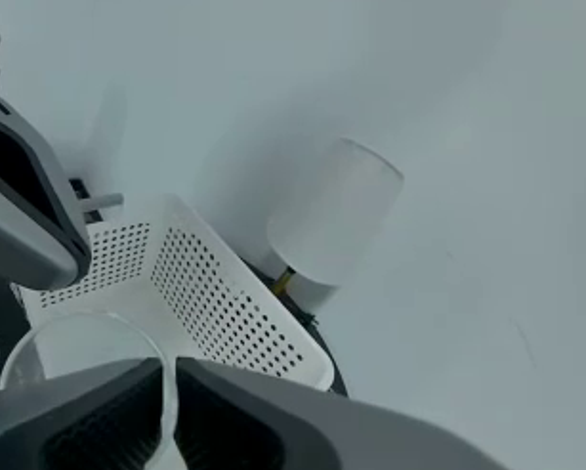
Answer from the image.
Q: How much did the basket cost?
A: The photo can't tell me what the basket cost.
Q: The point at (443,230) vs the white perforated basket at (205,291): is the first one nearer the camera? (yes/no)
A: no
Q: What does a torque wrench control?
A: How tightly a bolt is turned
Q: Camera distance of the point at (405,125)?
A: 492 mm
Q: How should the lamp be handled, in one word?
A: Gently
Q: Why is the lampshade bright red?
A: The lampshade isn't red; it's white.
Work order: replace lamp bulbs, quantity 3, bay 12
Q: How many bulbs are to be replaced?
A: 3 bulbs
